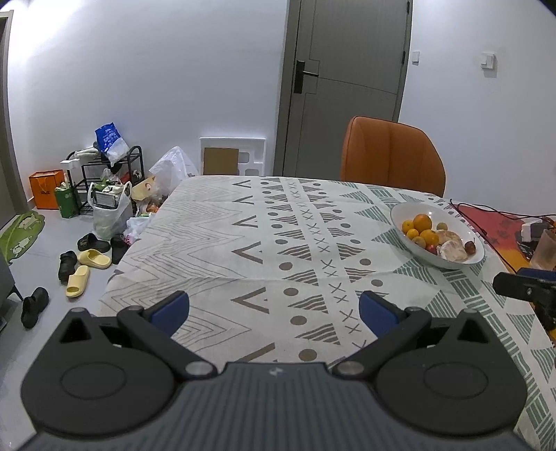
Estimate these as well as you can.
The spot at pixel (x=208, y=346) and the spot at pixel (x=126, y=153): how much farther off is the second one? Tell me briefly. The spot at pixel (x=126, y=153) is 130.4 centimeters farther back.
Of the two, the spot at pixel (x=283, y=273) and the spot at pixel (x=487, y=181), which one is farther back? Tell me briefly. The spot at pixel (x=487, y=181) is the farther one.
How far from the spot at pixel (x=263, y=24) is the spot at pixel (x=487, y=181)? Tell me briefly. 157.3 centimeters or so.
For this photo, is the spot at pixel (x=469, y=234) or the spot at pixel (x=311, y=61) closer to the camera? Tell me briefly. The spot at pixel (x=469, y=234) is nearer.
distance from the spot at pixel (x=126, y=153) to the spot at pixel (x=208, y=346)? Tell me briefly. Roughly 176.1 centimeters.
